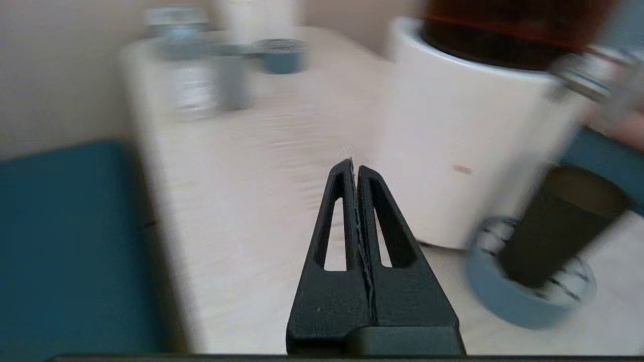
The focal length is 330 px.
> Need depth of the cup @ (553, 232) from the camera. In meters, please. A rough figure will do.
Close to 0.31 meters.
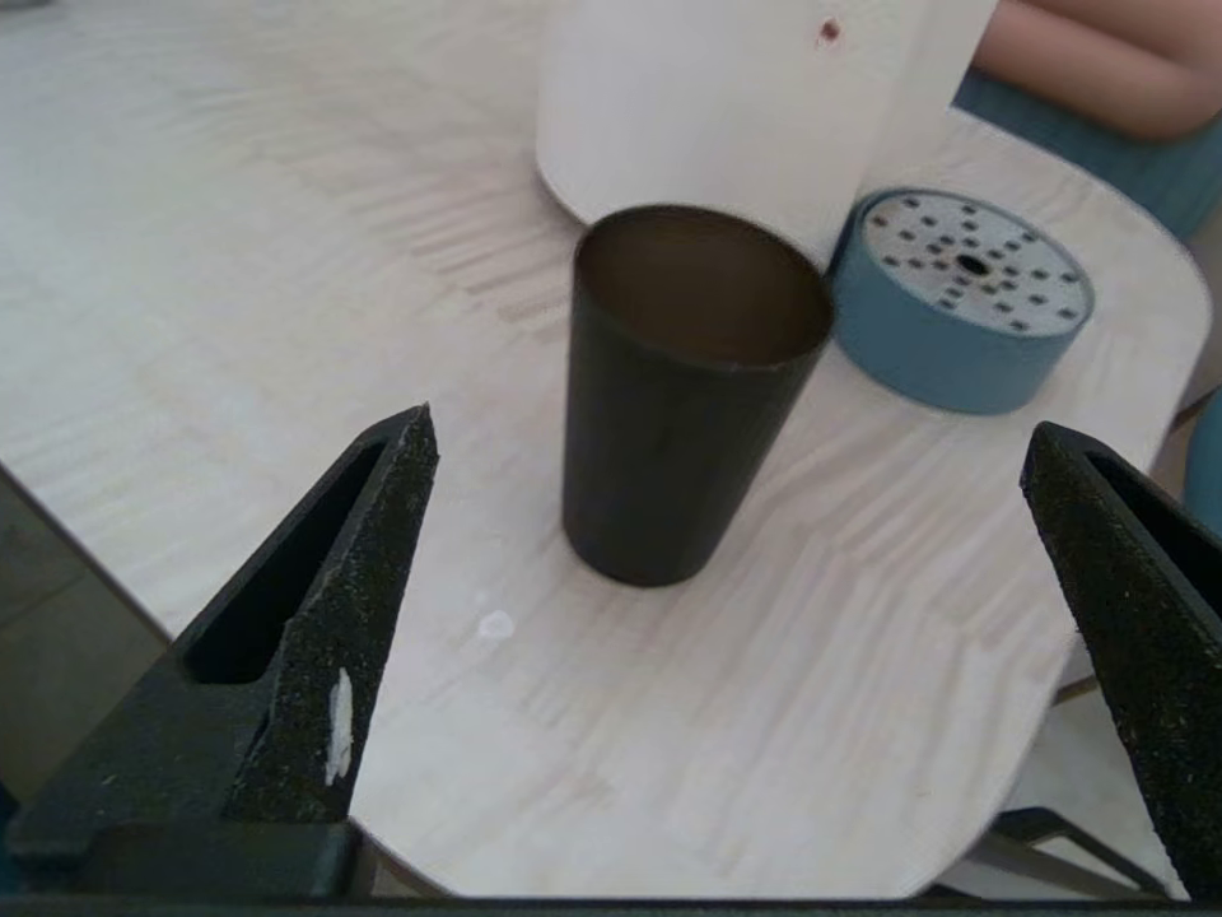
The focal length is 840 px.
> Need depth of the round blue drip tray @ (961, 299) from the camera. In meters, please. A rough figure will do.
Close to 0.40 meters.
